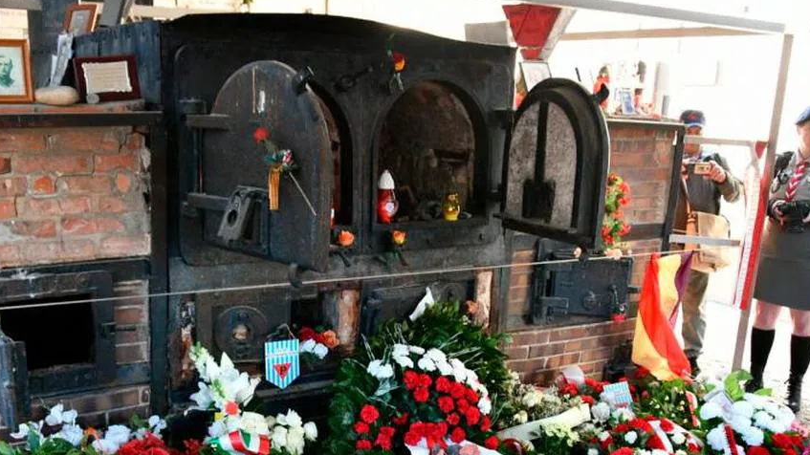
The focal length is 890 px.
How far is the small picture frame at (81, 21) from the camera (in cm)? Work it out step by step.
Edge pixels: (65, 19), (97, 19)
Real size ≈ 14.0 cm
Size in the image = 97 - 65 = 32 px
Depth = focal length × real size / size in the image = 890 × 14.0 / 32 = 389.4 cm
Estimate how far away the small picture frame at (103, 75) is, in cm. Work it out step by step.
Edge pixels: (76, 79), (138, 79)
Real size ≈ 24.5 cm
Size in the image = 138 - 76 = 62 px
Depth = focal length × real size / size in the image = 890 × 24.5 / 62 = 351.7 cm
